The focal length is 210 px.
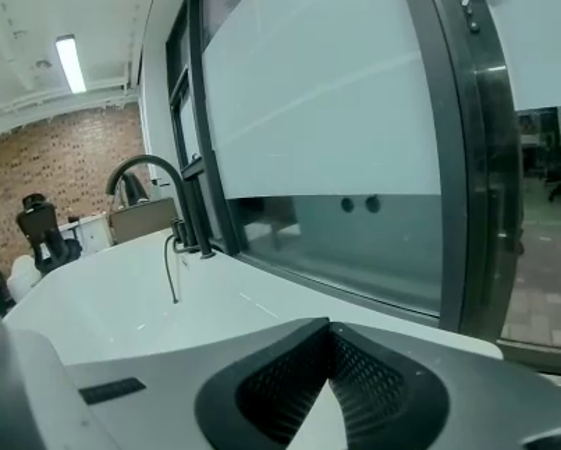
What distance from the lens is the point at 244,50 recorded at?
3.081 feet

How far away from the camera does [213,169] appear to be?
1604 millimetres

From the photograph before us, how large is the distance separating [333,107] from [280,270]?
3.049 feet

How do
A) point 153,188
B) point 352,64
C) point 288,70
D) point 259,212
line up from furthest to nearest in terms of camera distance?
point 153,188 → point 259,212 → point 288,70 → point 352,64

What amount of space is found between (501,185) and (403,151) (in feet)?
0.877

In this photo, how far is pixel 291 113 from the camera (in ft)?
2.590

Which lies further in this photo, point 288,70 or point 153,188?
point 153,188

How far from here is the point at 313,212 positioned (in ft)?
2.851

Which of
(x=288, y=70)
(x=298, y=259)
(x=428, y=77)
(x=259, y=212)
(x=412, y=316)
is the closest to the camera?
(x=428, y=77)

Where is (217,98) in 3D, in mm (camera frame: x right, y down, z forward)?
(-451, -831, 1308)

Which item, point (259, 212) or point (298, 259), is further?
point (259, 212)

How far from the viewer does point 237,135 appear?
120.6cm

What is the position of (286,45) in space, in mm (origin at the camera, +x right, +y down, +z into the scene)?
(-17, -720, 704)

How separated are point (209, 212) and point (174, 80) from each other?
1481 mm

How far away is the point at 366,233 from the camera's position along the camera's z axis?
672 millimetres

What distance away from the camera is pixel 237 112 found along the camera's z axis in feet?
3.735

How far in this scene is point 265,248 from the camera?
137.8cm

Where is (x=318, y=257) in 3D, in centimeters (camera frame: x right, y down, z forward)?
(16.7, 14.7, 94.3)

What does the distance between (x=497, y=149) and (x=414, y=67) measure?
293mm

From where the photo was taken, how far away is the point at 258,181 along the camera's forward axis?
3.762 ft

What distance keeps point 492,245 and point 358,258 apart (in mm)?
459

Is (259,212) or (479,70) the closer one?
(479,70)

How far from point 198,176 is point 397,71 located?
212.4 cm
